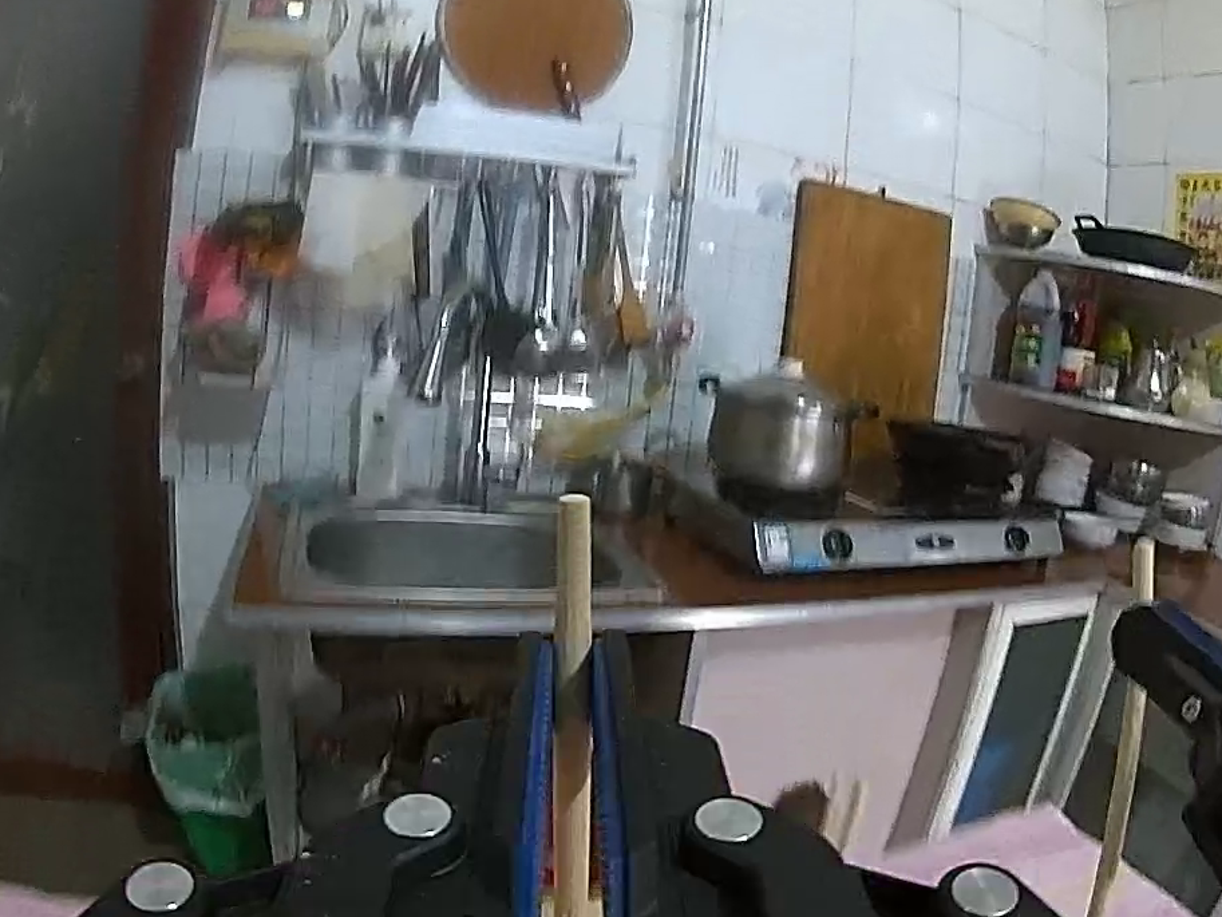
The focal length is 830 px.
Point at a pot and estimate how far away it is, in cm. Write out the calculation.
Location: (782, 433)
Opposite edges: (707, 438), (868, 417)
Apparent size = √((868 − 707)² + (438 − 417)²) = 162 px
True size ≈ 26.8 cm
Distance from the camera = focal length × true size ÷ apparent size = 830 × 26.8 ÷ 162 = 137.3 cm
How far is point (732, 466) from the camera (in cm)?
132.0
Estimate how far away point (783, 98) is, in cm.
157.1
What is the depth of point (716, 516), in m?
1.30
